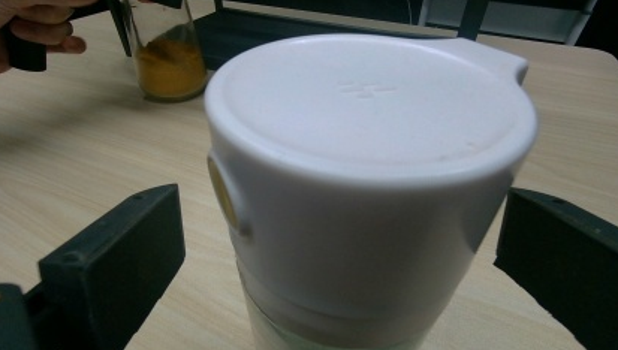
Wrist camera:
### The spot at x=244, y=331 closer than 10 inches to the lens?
yes

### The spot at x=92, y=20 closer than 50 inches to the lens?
yes

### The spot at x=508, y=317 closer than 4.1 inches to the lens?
no

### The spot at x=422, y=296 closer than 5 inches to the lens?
yes

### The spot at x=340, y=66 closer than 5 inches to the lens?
yes

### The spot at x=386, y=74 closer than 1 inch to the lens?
no

